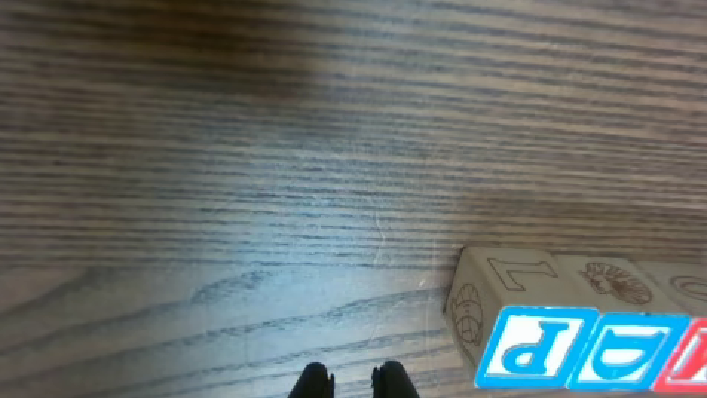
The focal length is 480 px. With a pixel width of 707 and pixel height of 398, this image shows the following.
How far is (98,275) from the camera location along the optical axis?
0.454 feet

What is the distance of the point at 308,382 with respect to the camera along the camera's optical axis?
0.265 ft

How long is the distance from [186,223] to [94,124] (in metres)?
0.035

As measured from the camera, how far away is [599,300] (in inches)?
5.35

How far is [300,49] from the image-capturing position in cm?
11.9

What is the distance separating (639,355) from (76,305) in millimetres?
169

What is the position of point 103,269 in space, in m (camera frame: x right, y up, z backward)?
(-0.073, -0.021, -0.138)

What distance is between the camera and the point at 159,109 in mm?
120

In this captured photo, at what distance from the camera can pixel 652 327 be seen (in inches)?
5.38

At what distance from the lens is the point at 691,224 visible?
0.161 meters

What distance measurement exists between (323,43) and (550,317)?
93 millimetres

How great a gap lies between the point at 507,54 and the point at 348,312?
0.298 ft

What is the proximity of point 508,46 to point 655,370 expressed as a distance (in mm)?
107

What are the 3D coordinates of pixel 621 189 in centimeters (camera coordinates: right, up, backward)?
(8.3, 0.3, -15.0)

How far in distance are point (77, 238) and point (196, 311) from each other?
1.59 inches

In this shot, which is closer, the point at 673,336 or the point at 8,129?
the point at 8,129

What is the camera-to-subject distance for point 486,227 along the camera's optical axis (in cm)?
15.0

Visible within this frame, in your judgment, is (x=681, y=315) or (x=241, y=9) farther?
(x=681, y=315)

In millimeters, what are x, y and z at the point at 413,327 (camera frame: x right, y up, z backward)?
(21, -44, -164)

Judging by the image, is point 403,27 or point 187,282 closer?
point 403,27

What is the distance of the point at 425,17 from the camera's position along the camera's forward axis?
0.391ft
